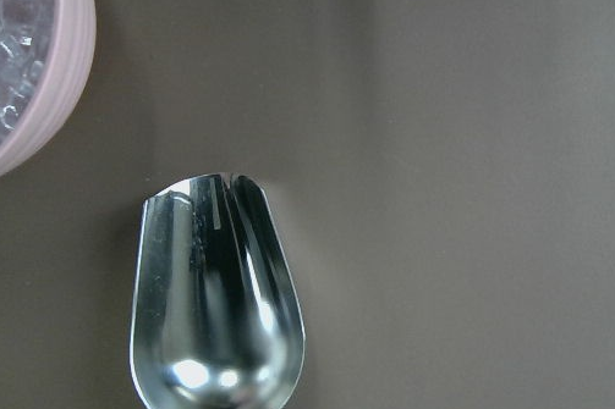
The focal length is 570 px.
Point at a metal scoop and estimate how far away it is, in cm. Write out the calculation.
Position in the image: (217, 324)
Endpoints: (131, 344), (303, 344)
Span in pixels = 303 − 131 = 172 px
Real span ≈ 9.6 cm
Distance = focal length × real span / span in pixels = 570 × 9.6 / 172 = 31.8 cm
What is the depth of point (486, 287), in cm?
35.0
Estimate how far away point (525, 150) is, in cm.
34.2
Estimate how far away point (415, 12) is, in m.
0.335
